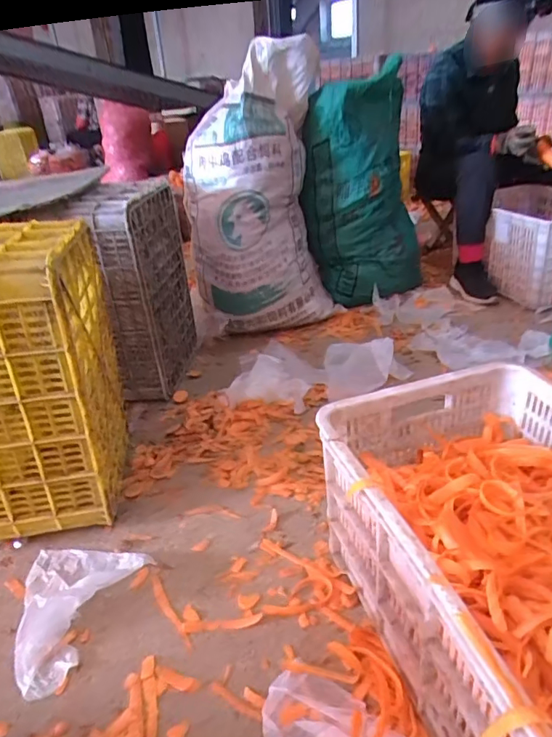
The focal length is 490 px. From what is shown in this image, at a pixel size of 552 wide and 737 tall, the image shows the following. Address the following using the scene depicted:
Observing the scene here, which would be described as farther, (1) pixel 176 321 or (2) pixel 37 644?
(1) pixel 176 321

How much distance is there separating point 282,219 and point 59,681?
123.1cm

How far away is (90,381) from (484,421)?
662 mm

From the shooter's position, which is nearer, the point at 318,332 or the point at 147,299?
the point at 147,299

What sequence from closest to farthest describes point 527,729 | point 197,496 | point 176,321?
point 527,729 < point 197,496 < point 176,321

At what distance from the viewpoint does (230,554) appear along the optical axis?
2.773 ft

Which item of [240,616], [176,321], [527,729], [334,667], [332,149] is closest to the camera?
[527,729]

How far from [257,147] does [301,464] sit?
0.879 meters

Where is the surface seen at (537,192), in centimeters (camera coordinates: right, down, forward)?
(97.2, -65.1, 183.1)

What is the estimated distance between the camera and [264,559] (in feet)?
2.732

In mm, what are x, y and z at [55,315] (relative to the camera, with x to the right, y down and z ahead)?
(-321, -77, 718)

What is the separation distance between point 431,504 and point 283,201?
43.31 inches

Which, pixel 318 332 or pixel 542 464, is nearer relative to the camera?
pixel 542 464

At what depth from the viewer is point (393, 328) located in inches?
60.33

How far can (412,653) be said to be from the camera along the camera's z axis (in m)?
0.593

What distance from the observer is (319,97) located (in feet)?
4.610

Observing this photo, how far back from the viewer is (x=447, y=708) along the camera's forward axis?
52.8cm

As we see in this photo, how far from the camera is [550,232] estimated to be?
4.650 ft

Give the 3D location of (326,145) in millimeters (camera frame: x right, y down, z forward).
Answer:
(153, -679, 1499)

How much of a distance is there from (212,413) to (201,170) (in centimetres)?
72.0

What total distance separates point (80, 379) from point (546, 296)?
1.374 metres

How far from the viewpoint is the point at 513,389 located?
797 millimetres

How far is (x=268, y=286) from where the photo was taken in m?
1.468
